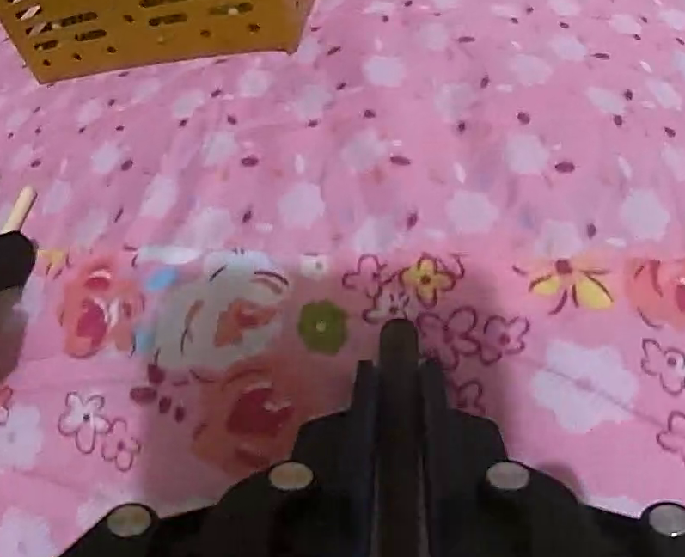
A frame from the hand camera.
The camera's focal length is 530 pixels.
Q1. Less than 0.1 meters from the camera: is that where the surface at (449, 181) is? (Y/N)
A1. N

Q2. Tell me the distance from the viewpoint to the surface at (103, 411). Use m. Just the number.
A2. 0.139

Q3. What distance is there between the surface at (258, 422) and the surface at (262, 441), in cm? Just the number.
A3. 0.5

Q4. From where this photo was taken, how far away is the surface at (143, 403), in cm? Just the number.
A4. 13.8

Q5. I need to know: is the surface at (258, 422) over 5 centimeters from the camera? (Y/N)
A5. Y

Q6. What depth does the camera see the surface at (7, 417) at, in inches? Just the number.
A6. 5.6

